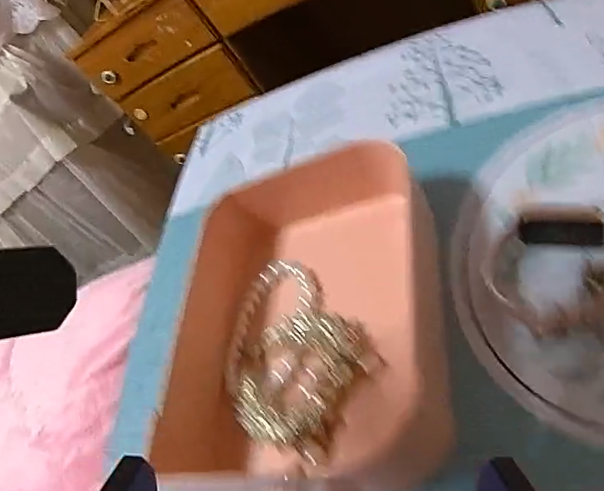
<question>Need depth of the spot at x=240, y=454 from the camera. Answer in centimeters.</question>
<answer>24.0 centimeters</answer>
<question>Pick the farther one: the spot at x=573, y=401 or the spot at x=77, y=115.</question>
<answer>The spot at x=77, y=115</answer>
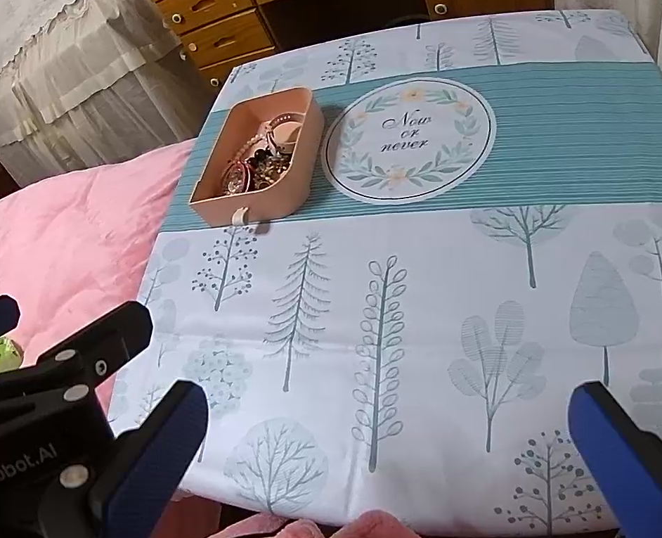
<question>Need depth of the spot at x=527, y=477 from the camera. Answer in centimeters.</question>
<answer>26.2 centimeters</answer>
